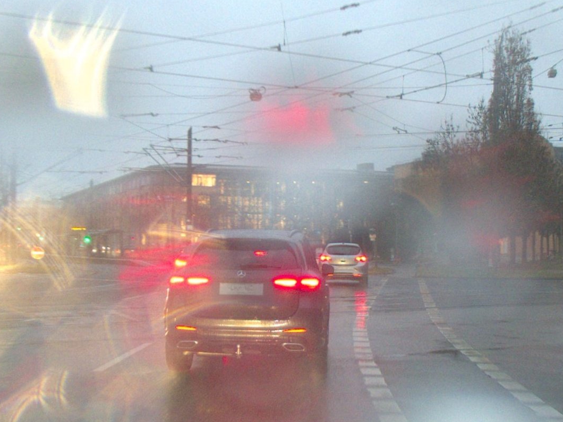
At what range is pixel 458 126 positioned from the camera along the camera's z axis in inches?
1755

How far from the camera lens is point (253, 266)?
346 inches

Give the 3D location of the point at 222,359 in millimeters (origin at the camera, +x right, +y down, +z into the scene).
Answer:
(-611, 1455, 8760)

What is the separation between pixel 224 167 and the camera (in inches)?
349

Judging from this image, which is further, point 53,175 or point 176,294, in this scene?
point 53,175

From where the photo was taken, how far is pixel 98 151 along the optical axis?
4522cm

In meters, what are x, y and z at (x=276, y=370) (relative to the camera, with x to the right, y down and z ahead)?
(-0.05, 1.55, 8.67)

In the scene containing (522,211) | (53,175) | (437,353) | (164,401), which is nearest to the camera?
(164,401)

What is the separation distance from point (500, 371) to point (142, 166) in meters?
42.8

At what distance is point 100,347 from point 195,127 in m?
2.35

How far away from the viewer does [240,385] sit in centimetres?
871

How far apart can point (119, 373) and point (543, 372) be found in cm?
499

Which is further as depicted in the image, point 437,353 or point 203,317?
point 437,353

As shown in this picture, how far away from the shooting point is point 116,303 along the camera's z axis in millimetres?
8703

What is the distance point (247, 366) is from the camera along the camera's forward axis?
8737 millimetres

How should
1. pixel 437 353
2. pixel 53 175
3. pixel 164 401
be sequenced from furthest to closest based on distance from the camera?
pixel 53 175 > pixel 437 353 > pixel 164 401

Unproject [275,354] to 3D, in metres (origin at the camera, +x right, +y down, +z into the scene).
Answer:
(-0.06, 1.40, 8.70)

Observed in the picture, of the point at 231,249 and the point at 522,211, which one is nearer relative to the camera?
the point at 231,249

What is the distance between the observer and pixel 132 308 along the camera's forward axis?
28.5 ft

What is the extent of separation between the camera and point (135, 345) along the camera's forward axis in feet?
28.6

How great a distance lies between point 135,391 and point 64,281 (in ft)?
123

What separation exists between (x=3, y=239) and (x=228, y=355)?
37.6 meters

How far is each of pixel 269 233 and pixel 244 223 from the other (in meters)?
0.28
